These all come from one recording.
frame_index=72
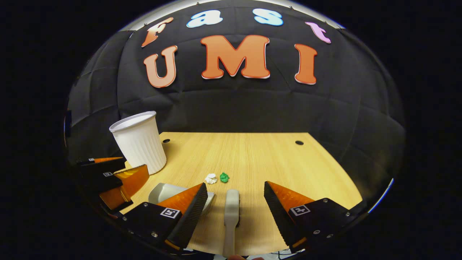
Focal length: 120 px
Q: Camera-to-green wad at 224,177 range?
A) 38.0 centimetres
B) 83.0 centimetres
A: A
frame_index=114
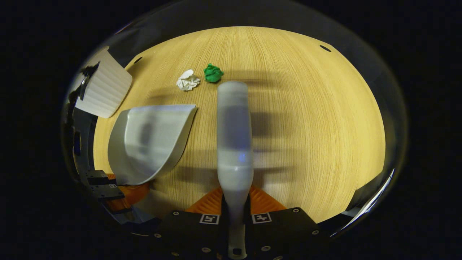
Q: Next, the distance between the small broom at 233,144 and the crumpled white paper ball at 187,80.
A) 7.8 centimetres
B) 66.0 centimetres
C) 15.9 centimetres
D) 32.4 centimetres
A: C
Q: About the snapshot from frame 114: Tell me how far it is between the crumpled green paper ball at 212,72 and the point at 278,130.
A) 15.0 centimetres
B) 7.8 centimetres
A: A
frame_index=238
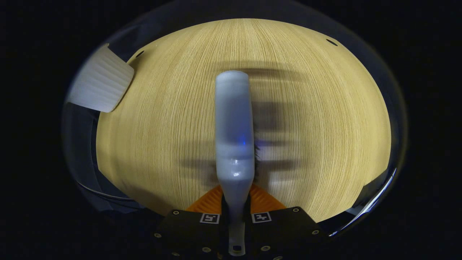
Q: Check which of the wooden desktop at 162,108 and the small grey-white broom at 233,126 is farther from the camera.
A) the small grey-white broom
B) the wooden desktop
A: B
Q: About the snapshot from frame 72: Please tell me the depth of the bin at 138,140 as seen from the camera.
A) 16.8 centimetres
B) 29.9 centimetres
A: B
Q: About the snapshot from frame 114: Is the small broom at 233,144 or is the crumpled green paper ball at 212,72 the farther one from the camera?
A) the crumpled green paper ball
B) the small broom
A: A
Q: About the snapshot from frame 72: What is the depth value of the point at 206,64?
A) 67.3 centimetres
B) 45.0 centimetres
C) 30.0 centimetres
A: B
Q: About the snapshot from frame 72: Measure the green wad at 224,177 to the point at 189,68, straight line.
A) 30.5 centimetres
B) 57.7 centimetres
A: B
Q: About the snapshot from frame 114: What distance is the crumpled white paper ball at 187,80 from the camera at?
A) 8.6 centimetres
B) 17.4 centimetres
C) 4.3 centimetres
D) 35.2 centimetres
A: B
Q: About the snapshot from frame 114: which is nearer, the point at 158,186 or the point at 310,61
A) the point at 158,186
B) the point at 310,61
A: A
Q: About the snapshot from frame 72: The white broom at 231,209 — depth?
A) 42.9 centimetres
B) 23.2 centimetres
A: B
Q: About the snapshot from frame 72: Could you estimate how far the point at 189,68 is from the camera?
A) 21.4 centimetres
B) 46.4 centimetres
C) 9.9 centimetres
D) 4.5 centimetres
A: B
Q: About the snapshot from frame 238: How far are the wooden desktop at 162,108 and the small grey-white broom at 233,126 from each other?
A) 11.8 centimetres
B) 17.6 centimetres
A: B
